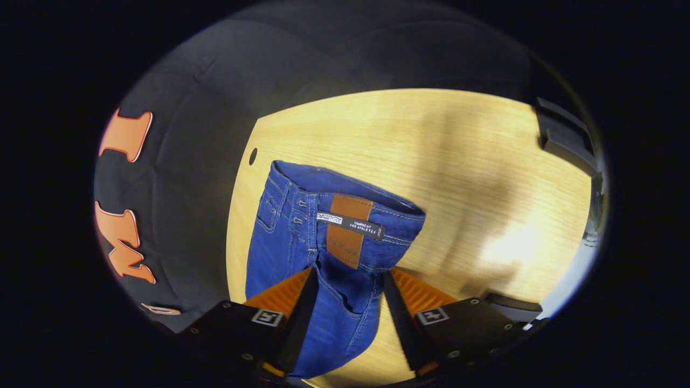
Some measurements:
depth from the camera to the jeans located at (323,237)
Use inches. about 6.2 in
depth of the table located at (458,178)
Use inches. about 4.7 in
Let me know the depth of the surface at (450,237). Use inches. about 4.5 in
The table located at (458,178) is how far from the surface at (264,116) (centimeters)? about 65.3 cm
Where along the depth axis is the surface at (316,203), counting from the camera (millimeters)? about 161 mm
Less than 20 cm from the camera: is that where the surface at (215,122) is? no
